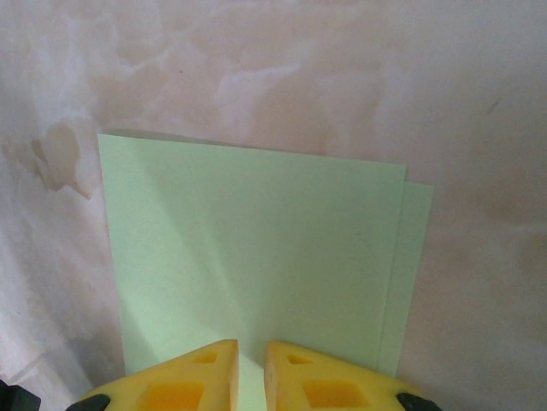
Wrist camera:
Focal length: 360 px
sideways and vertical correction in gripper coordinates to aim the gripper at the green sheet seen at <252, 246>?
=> left 0.1 inches and up 1.1 inches
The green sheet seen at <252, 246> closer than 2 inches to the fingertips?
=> yes
